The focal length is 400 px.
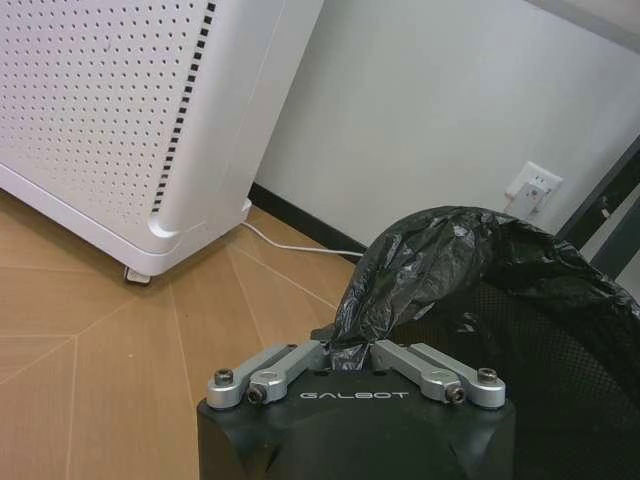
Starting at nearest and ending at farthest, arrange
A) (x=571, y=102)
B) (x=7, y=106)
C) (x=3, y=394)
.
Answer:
(x=3, y=394)
(x=7, y=106)
(x=571, y=102)

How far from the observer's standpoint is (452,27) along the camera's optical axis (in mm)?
816

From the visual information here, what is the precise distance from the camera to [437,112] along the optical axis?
2.893 feet

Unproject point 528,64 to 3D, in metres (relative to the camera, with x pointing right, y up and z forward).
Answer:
(0.422, 0.374, 0.797)

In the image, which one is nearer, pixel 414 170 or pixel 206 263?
pixel 206 263

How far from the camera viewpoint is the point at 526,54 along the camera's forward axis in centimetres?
79.2

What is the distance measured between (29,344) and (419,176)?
2.653 ft

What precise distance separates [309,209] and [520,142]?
0.527 meters

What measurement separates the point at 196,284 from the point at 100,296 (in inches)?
6.57

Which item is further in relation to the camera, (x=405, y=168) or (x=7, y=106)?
(x=405, y=168)

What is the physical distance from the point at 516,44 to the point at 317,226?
1.987 feet

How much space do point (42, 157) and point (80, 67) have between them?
164mm

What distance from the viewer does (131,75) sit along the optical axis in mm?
492

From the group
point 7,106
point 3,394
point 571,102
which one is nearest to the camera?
point 3,394

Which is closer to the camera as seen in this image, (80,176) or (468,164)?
(80,176)

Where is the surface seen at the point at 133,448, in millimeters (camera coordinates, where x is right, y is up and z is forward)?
(-221, -236, 456)

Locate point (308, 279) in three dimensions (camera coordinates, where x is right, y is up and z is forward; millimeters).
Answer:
(-32, -75, 913)

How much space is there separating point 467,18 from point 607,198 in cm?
45.1

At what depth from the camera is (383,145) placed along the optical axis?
3.098 feet

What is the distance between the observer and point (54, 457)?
1.367ft

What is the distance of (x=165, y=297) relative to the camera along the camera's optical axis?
676 millimetres

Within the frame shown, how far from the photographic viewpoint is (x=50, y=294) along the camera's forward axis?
578mm

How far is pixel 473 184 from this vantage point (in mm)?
910
